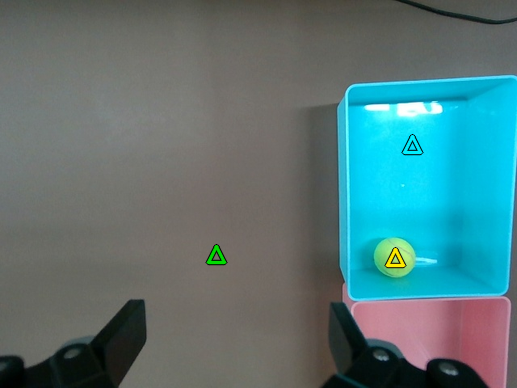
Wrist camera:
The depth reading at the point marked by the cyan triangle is 54.1cm.
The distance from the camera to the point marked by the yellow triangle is 51.9cm.
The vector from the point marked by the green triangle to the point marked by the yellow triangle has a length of 31.1cm.
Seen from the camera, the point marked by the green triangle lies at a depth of 57.7cm.
